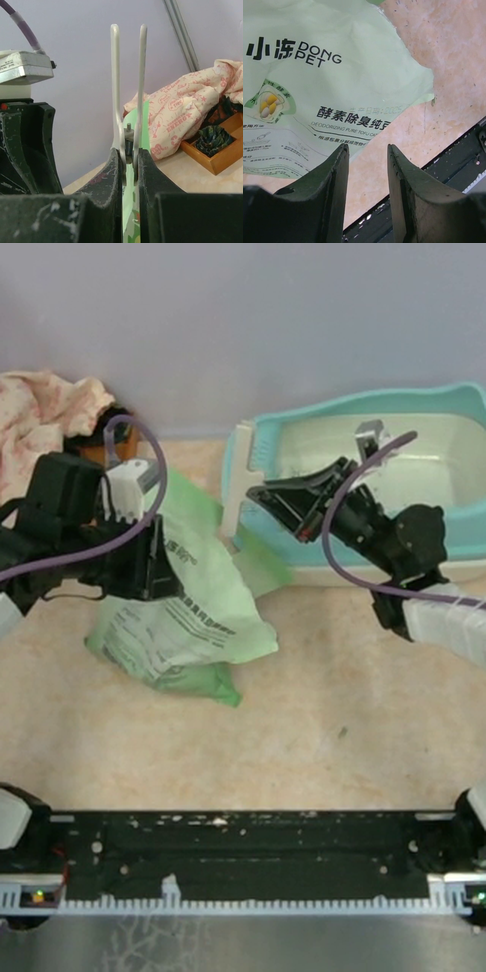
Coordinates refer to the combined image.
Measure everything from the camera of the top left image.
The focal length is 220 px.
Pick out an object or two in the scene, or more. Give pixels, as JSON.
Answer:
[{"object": "white spring clip", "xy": [116, 77]}]

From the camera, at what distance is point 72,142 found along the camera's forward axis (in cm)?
78.6

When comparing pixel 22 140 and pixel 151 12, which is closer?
pixel 22 140

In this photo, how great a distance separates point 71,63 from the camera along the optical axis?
713 millimetres

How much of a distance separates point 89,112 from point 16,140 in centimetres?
54.3

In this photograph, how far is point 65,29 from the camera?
681mm

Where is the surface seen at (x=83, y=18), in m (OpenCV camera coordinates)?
(-0.115, -0.318, 0.684)

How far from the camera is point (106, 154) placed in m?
0.832

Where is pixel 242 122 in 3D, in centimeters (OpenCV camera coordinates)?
(33.1, 0.2, 57.1)

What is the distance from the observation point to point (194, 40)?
738 millimetres

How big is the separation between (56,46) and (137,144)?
64.5cm

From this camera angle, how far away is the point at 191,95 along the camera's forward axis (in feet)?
1.893

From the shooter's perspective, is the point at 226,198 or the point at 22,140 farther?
the point at 22,140

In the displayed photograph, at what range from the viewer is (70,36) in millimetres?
690

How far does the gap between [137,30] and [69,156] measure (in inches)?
19.57

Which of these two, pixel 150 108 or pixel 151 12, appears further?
pixel 151 12

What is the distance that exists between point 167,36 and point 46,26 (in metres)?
0.397

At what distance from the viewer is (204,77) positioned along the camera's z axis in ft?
2.016
